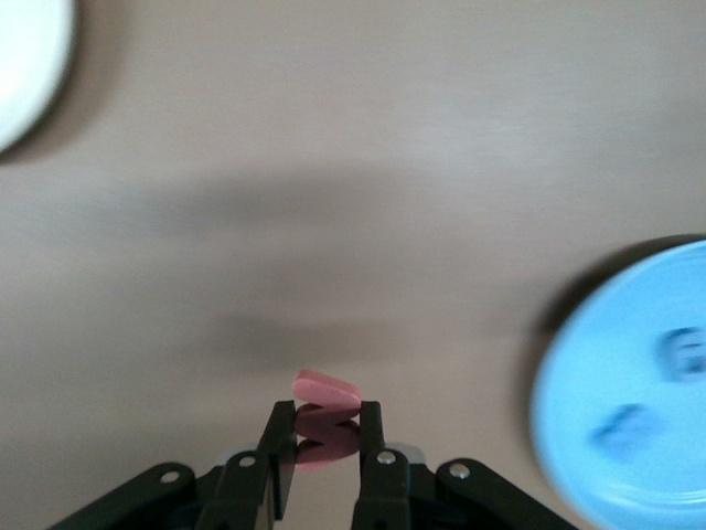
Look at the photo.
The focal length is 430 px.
Say the depth of the blue plate near (630,388). I need it in cm. No need to be exact. Format: JSON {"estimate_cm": 26}
Let me know the depth of point (640,239). I need it in cm. No need to be exact. Format: JSON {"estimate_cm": 25}
How distant is the blue plate near (630,388) from point (456,129) in cm? No need to be exact. Format: JSON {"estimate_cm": 19}
How far does the camera sit from point (456,129) in cm? No need to be exact. Format: JSON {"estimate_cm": 24}
